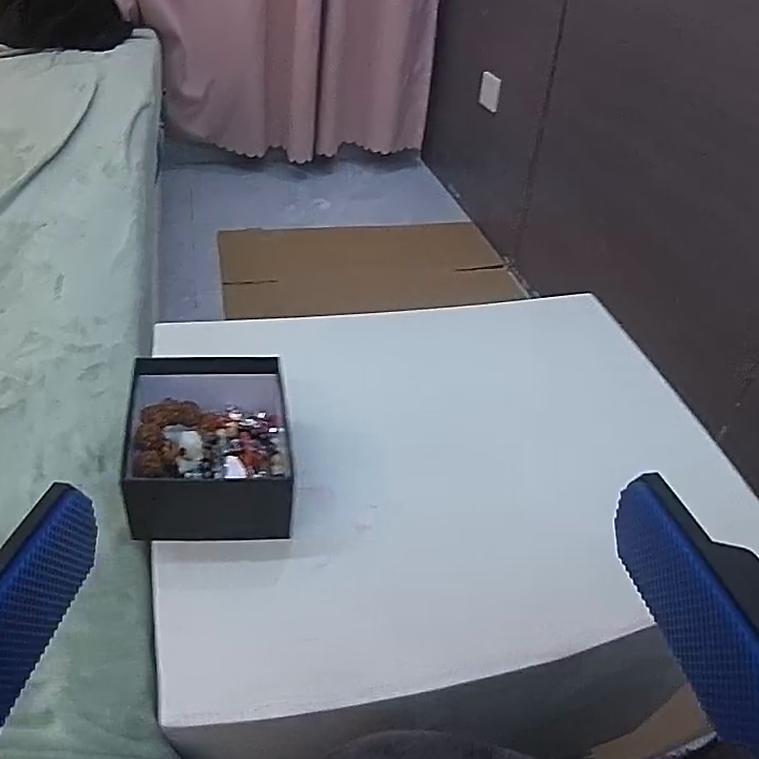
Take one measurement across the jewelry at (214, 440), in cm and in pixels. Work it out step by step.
Actual size ~ 10.2 cm
Edge pixels: (132, 438), (283, 442)
Size in pixels = sqrt((283 - 132)**2 + (442 - 438)**2) = 151 px
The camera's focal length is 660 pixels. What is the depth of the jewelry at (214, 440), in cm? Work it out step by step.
Distance = focal length * actual size / size in pixels = 660 * 10.2 / 151 = 44.6 cm
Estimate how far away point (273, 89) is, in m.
1.868
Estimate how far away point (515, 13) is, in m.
1.445
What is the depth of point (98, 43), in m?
1.447
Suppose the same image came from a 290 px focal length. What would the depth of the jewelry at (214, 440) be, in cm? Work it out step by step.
Distance = focal length * actual size / size in pixels = 290 * 10.2 / 151 = 19.6 cm
